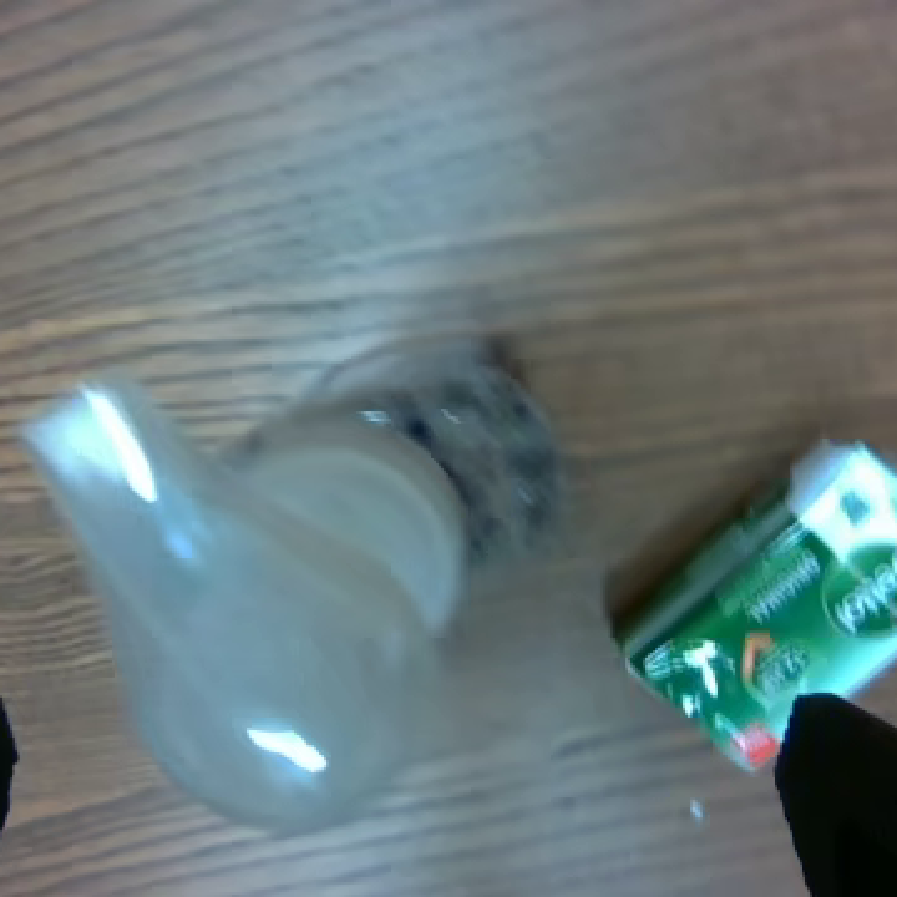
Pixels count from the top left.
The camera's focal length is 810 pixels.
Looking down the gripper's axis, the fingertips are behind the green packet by 0.114 meters.
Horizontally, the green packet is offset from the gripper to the right.
